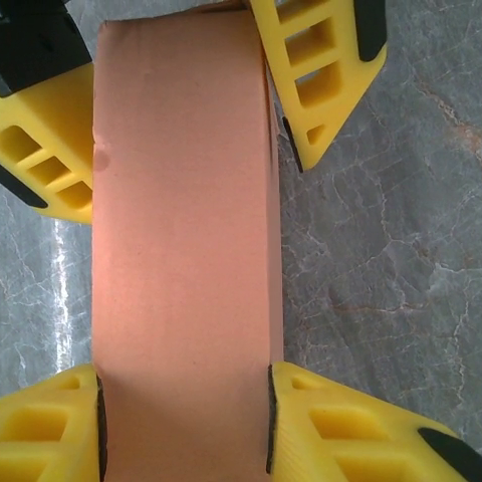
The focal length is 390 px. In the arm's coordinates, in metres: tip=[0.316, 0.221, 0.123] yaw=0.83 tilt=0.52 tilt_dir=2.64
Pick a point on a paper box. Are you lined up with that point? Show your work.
Paper box: pixel (181, 230)
Where the gripper would land: (191, 385)
Gap right in the image ~ -0.001 m
Gap up in the image ~ 0.037 m
Image right, in the arm's axes = (cos(yaw), sin(yaw)) = (cos(0.83), sin(0.83)) = (0.675, 0.738)
Image up, in the arm's axes = (-sin(yaw), cos(yaw)) = (-0.738, 0.675)
Move = gap right * image right + gap up * image up = -0.001 * (0.675, 0.738) + 0.037 * (-0.738, 0.675) = (-0.028, 0.024) m
Target = tip + move = (0.316, 0.221) + (-0.028, 0.024) = (0.288, 0.245) m
Length of the move = sqrt((-0.028)**2 + 0.024**2) = 0.037 m
Lined up (within 0.02 m)? 0.037 >= 0.02, so no
